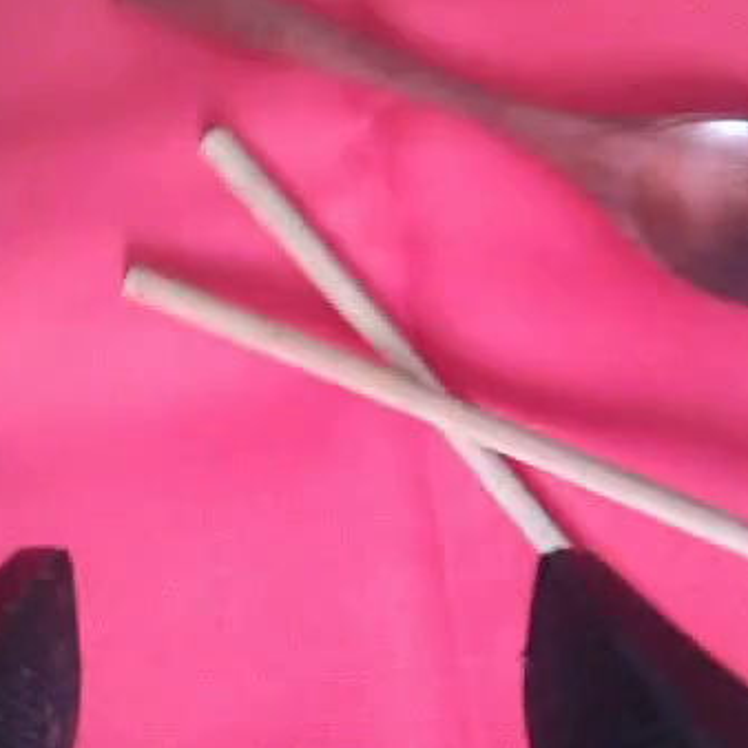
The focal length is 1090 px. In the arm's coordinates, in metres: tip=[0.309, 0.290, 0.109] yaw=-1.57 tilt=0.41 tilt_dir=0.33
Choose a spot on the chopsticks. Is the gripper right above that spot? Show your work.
Chopsticks: pixel (445, 414)
Spot straight below the gripper: (370, 497)
Gap right in the picture: about 0.016 m
Gap up in the picture: about 0.019 m
Picture right, in the arm's axes = (cos(yaw), sin(yaw)) = (cos(-1.57), sin(-1.57)) = (0.001, -1.000)
Picture up, in the arm's axes = (-sin(yaw), cos(yaw)) = (1.000, 0.001)
Move = gap right * picture right + gap up * picture up = 0.016 * (0.001, -1.000) + 0.019 * (1.000, 0.001) = (0.019, -0.016) m
Goal = tip + move = (0.309, 0.290) + (0.019, -0.016) = (0.328, 0.274) m
Distance to move = sqrt(0.019^2 + (-0.016)^2) = 0.025 m
Lined up (within 0.02 m)? 0.025 >= 0.02, so no
